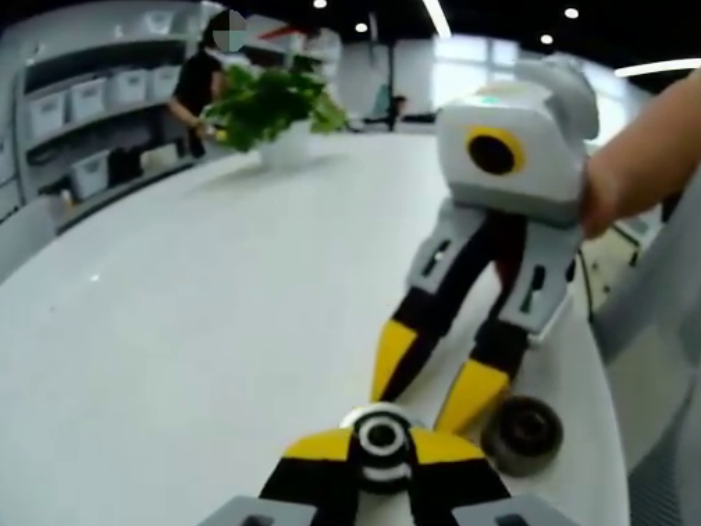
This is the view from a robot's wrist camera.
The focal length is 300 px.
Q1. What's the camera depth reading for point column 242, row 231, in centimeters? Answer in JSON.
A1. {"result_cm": 38.5}

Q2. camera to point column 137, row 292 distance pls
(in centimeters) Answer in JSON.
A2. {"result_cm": 26.8}

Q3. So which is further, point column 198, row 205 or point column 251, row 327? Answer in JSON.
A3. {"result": "point column 198, row 205"}

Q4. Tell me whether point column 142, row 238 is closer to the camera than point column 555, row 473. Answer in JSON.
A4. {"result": false}

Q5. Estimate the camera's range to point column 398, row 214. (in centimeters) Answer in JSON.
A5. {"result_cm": 40.2}

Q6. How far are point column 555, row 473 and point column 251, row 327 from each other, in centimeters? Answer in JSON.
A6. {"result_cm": 22.4}

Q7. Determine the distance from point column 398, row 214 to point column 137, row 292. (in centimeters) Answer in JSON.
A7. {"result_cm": 34.7}

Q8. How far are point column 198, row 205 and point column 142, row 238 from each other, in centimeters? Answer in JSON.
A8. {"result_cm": 15.2}

